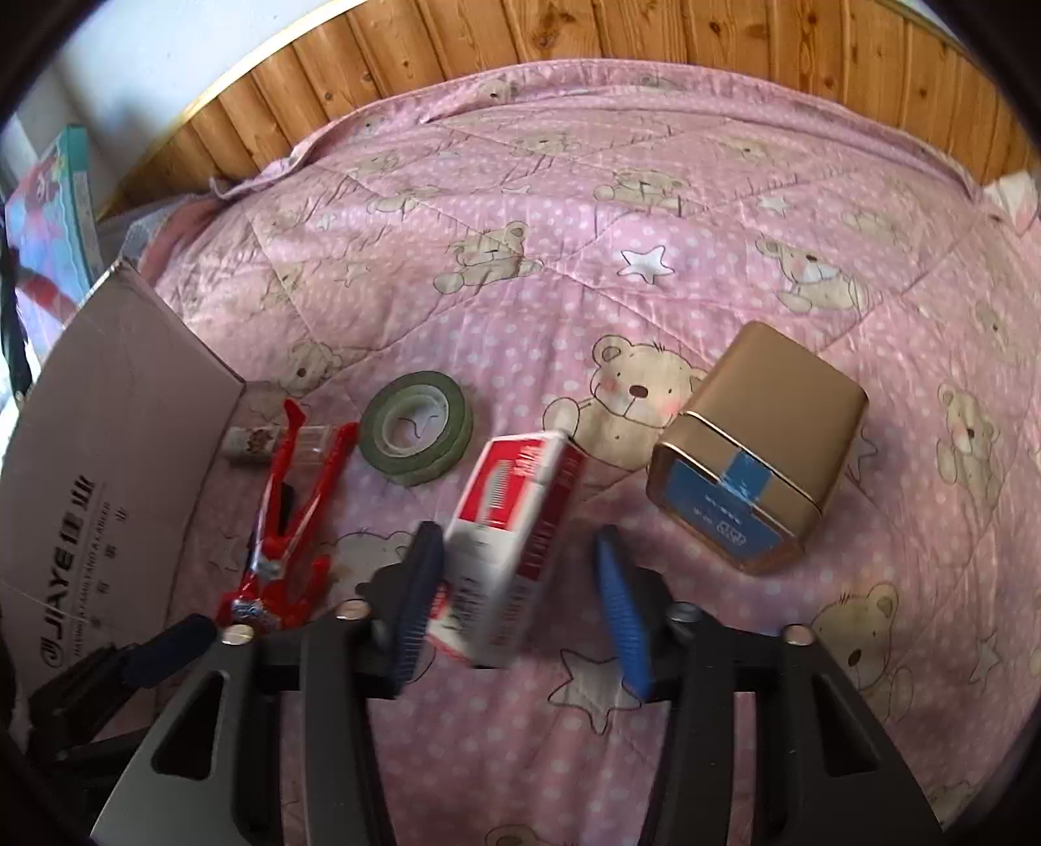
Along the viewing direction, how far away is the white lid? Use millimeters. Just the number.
Not in this picture.
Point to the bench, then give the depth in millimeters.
Not in frame.
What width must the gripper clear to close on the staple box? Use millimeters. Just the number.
33
